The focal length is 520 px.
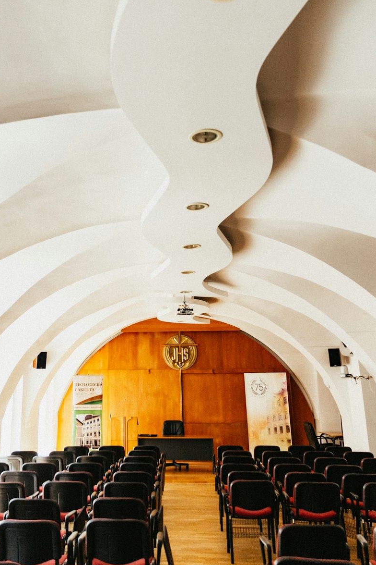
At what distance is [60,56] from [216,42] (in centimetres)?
127

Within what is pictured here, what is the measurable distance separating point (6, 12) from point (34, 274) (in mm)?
6578

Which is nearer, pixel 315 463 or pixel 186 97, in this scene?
pixel 186 97

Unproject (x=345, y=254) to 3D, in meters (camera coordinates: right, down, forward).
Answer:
(2.53, -0.45, 8.55)

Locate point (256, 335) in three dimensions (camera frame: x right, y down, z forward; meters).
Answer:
(2.47, 1.92, 19.20)

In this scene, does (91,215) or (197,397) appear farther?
(197,397)

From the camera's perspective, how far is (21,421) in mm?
14889

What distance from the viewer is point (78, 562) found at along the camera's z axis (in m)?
5.78

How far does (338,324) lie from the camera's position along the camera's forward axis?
11.3 m

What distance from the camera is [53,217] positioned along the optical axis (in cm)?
669

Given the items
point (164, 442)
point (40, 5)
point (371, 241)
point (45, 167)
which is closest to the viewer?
point (40, 5)

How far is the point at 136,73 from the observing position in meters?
3.48

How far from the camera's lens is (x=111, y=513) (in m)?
6.25

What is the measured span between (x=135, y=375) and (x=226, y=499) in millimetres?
12068

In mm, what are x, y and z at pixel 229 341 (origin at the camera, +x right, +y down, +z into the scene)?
(1635, 2302, 20692)

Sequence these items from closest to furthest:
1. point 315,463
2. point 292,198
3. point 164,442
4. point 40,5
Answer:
point 40,5 → point 292,198 → point 315,463 → point 164,442

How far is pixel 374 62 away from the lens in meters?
3.93

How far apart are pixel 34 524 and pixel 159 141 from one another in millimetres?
3793

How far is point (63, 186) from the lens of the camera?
19.4 feet

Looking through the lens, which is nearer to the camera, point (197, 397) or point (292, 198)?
point (292, 198)

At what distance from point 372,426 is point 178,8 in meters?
12.8

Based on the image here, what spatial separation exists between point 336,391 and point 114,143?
456 inches

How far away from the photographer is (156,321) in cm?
2034
